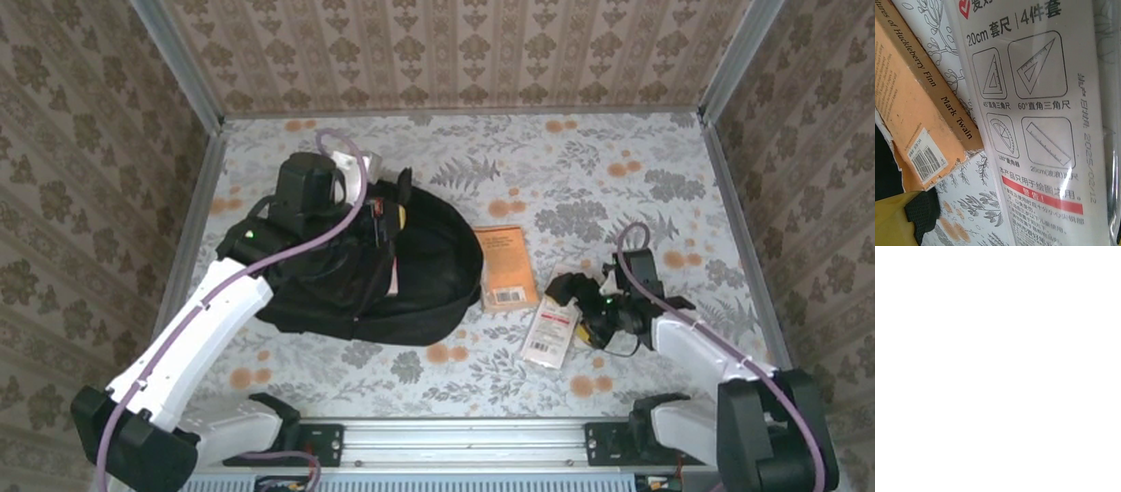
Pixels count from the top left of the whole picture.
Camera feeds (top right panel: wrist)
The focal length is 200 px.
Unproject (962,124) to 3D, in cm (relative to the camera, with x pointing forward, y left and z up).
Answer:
(13.2, 2.3, -0.1)

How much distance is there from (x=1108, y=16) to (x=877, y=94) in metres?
0.185

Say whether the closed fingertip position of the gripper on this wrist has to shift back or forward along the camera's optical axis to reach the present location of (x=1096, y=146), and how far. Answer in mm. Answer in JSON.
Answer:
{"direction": "back", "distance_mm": 20}

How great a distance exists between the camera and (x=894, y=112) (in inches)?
6.79

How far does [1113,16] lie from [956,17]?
79 mm

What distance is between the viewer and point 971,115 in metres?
0.135

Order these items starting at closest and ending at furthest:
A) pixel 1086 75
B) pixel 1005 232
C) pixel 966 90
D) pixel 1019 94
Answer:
1. pixel 1086 75
2. pixel 1019 94
3. pixel 966 90
4. pixel 1005 232

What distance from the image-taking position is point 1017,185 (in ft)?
0.373

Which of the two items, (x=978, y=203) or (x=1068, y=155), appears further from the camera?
(x=978, y=203)

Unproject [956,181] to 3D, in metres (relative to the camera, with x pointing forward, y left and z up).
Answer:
(0.201, 0.040, -0.057)

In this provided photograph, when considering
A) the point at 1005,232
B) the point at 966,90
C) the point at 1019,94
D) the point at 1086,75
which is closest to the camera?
the point at 1086,75

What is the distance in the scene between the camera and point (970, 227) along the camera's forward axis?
22.7 centimetres

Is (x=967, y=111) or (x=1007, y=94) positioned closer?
(x=1007, y=94)

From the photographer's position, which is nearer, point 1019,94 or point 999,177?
point 1019,94

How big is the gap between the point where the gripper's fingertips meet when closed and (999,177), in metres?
0.041

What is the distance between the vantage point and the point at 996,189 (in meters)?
0.152

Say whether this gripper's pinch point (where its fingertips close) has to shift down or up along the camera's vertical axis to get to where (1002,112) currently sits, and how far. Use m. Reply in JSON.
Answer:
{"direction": "up", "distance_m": 0.040}

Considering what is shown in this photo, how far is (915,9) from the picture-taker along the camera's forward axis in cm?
13.5

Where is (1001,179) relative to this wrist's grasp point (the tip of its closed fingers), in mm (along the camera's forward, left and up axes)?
(35, 6, 0)

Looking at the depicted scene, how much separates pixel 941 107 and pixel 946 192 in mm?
139

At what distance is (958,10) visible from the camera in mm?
104

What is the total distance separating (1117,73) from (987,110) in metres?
0.066

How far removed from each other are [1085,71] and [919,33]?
4.82 inches

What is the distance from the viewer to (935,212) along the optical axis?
0.274m

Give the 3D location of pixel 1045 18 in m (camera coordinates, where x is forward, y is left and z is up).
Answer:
(0.072, -0.018, 0.038)

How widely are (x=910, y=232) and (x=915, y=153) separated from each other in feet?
0.334

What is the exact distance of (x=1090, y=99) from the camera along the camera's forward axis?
6.8cm
